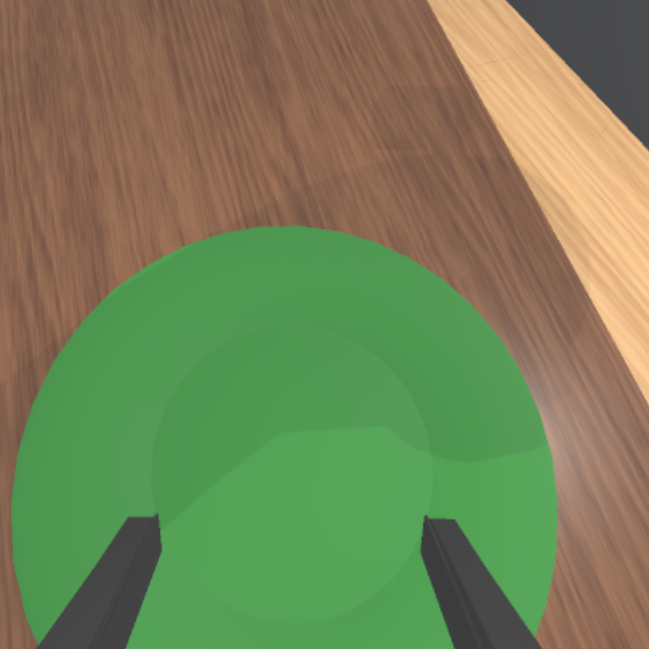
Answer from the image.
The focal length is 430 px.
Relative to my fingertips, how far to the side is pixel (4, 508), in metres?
0.105 m left, roughly.

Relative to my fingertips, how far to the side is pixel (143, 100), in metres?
0.080 m left, roughly.

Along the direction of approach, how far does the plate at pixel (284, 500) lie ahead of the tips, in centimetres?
Around 4.4 cm to go.

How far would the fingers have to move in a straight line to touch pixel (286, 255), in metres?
0.113 m, roughly.

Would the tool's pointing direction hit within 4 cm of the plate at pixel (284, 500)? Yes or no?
yes

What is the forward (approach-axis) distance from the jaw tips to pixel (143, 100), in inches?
Looks like 6.4 in.

